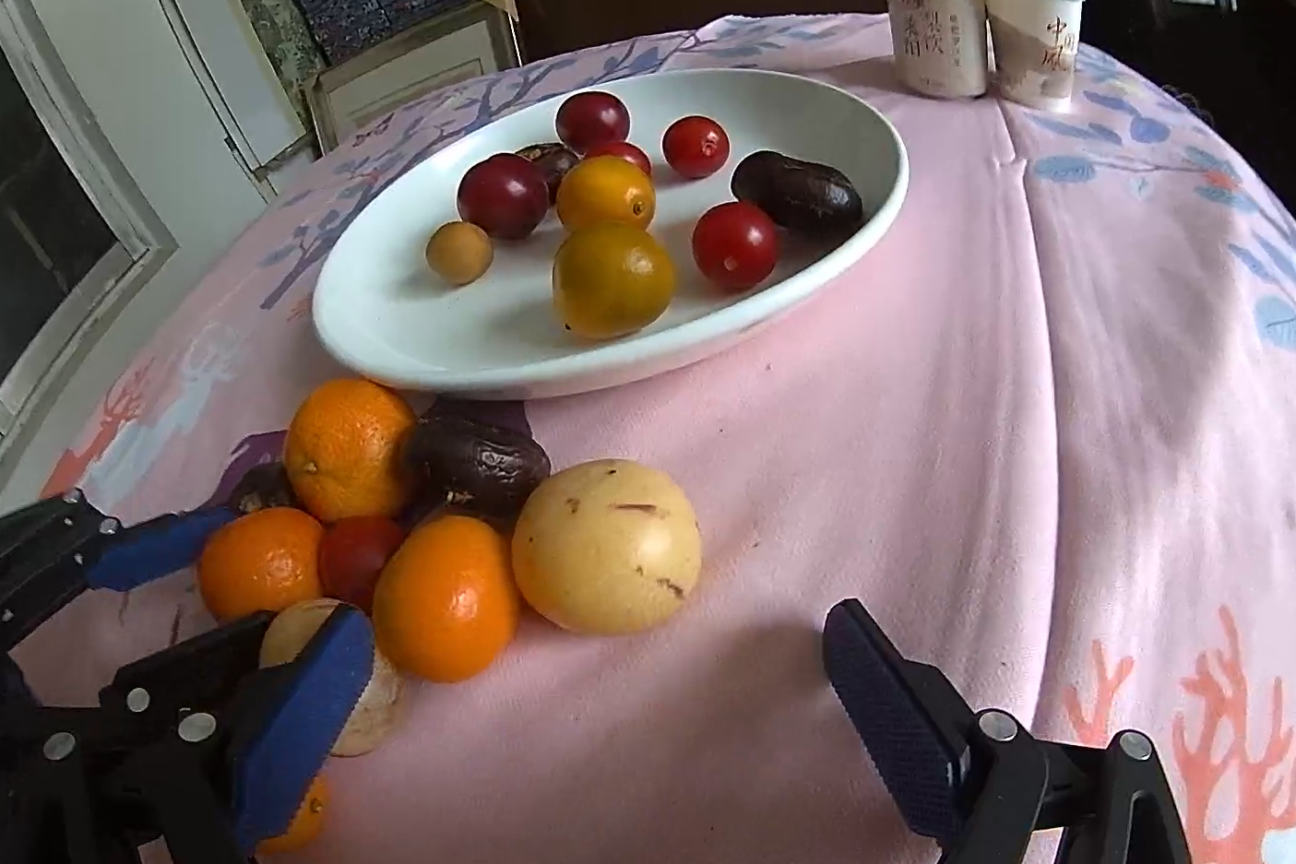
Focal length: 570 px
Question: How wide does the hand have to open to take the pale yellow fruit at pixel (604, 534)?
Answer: ~4.1cm

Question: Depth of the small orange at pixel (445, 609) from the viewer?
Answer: ~11.9cm

